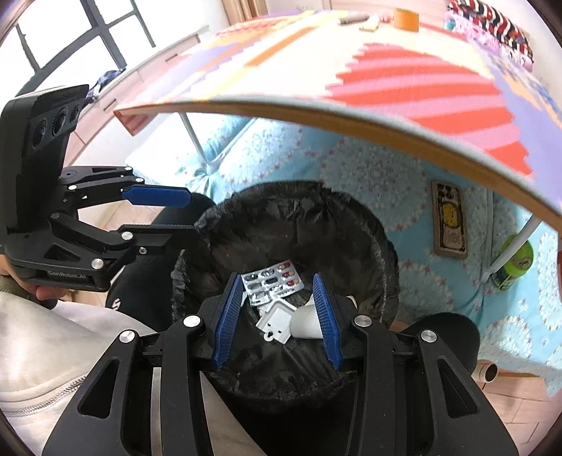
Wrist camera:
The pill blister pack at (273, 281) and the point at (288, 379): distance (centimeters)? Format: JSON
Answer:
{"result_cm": 17.9}
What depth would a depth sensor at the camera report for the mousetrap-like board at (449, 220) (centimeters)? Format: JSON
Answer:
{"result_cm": 33.1}
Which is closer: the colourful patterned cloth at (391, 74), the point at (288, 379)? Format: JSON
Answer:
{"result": "colourful patterned cloth at (391, 74)"}
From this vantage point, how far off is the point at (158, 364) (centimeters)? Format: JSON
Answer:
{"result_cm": 6.3}
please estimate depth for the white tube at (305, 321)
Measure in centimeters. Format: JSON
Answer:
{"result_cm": 28.8}
